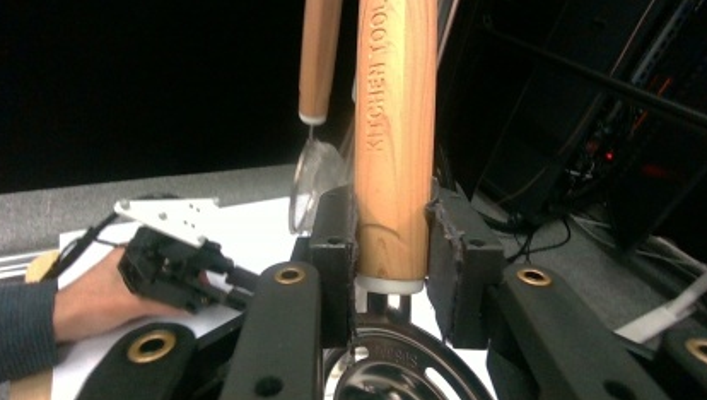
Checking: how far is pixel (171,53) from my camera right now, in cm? approximately 114.3 centimeters
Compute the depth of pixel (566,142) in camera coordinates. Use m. approximately 1.404 meters
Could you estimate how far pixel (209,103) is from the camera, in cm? approximately 131.0 centimeters
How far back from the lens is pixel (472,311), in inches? approximately 3.1 inches
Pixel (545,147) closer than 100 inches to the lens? yep
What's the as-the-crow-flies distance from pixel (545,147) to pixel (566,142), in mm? approximately 88 millimeters
